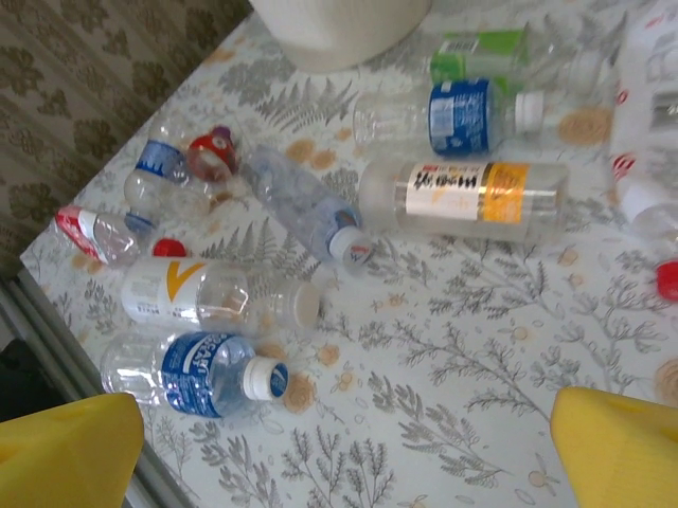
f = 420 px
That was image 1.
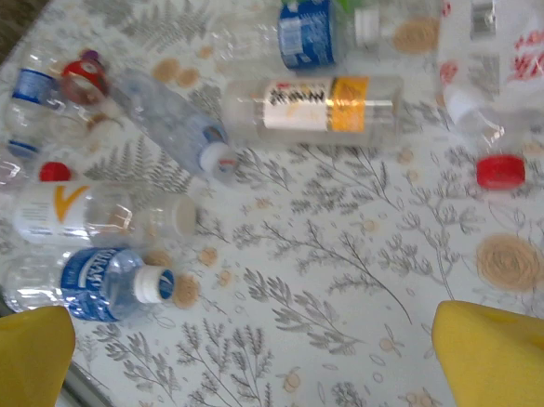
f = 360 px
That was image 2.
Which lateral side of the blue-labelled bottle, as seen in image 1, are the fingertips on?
Right.
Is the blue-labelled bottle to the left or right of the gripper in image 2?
Left.
